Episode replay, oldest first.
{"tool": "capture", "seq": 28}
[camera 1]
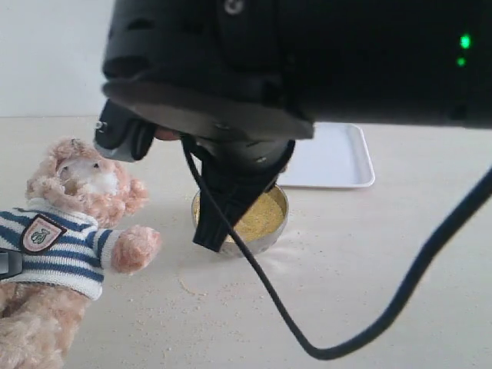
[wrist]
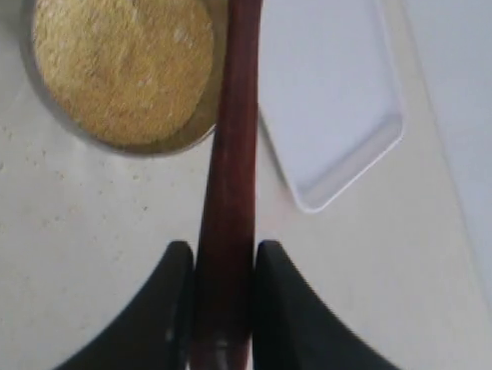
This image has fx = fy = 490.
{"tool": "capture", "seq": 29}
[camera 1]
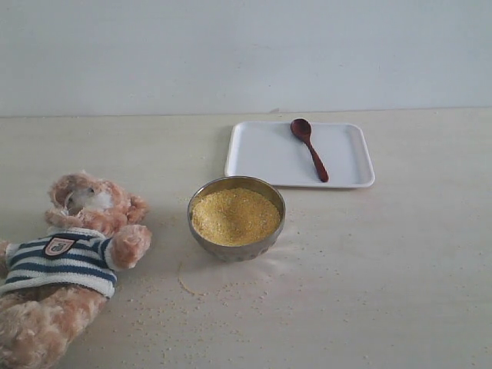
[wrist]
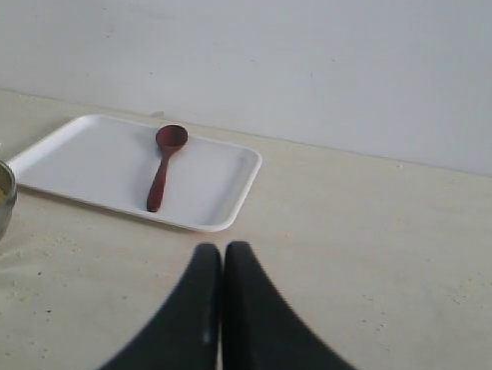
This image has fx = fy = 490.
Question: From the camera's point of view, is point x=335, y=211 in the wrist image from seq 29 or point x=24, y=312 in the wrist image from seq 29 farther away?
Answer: point x=335, y=211 in the wrist image from seq 29

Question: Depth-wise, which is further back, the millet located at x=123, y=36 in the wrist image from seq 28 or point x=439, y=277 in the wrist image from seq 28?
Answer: point x=439, y=277 in the wrist image from seq 28

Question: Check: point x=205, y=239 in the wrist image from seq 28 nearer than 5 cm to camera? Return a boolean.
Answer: false

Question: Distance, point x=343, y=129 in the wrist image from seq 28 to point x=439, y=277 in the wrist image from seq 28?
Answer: about 28.6 cm

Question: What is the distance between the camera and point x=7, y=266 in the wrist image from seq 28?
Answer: about 30.4 cm

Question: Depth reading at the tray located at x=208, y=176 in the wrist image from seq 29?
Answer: about 58.9 cm

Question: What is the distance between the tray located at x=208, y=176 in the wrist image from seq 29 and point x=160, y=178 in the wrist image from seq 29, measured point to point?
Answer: about 6.0 cm

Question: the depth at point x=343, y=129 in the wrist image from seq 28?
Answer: about 50.2 cm

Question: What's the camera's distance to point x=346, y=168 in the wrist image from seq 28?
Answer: about 51.0 cm

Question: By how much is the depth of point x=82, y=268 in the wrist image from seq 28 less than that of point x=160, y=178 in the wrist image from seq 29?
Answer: 22.3 cm

